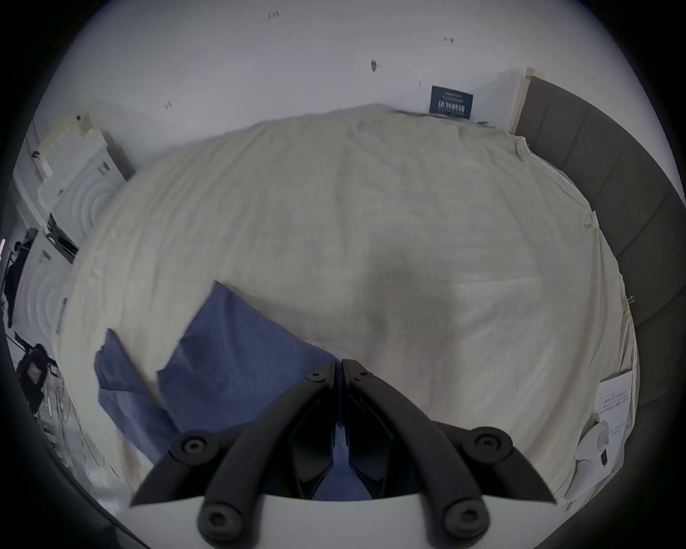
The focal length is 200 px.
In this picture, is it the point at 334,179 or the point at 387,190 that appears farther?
the point at 334,179

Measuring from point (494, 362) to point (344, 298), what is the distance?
177mm

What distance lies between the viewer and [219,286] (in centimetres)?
22.9

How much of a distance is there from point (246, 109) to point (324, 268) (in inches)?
35.32

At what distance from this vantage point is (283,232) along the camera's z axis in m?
0.265

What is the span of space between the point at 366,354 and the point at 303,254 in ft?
0.446

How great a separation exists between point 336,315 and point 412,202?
19.4 centimetres

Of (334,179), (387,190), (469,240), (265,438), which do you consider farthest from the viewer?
(334,179)

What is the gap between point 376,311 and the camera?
0.202m

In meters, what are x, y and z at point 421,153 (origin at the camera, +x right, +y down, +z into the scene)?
(0.163, -0.254, 0.354)

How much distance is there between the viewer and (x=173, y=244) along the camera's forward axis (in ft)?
0.926

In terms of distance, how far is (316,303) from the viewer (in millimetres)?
212

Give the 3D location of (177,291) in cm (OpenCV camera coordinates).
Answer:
(-24.6, 2.5, 23.4)

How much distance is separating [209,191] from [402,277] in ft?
1.392

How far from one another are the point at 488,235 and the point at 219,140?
2.891 ft

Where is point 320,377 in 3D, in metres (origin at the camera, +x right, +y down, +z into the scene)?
(-0.011, 0.048, 0.088)

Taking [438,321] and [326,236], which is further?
[326,236]

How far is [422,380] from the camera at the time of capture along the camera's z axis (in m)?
0.165

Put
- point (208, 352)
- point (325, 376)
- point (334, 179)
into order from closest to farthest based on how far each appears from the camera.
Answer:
point (325, 376)
point (208, 352)
point (334, 179)

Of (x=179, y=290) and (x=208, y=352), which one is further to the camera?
(x=179, y=290)

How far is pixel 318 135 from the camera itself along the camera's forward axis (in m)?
0.437

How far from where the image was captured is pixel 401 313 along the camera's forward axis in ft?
0.649

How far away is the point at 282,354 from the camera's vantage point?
0.183 m
